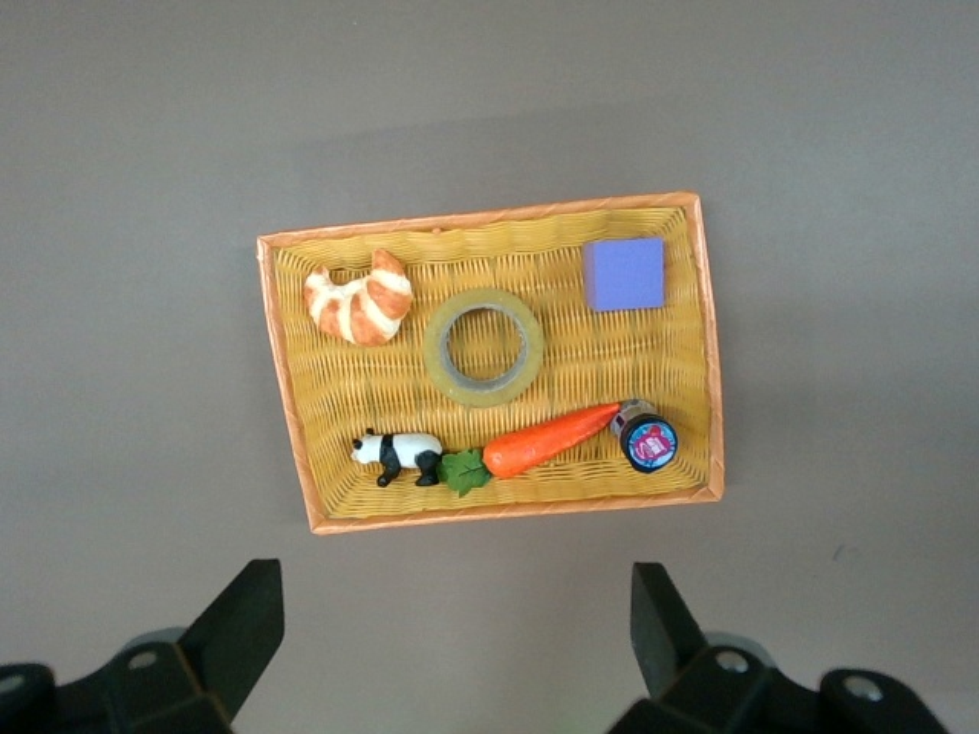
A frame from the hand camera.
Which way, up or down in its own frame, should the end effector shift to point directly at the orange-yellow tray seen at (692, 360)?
Up

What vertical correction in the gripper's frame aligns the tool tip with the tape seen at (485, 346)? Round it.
Up 5 cm

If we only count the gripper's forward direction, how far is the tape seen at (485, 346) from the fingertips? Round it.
44 cm

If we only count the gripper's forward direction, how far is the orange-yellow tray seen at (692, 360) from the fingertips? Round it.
39 cm

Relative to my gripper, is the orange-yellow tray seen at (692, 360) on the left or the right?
Right

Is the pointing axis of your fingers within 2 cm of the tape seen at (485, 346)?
No

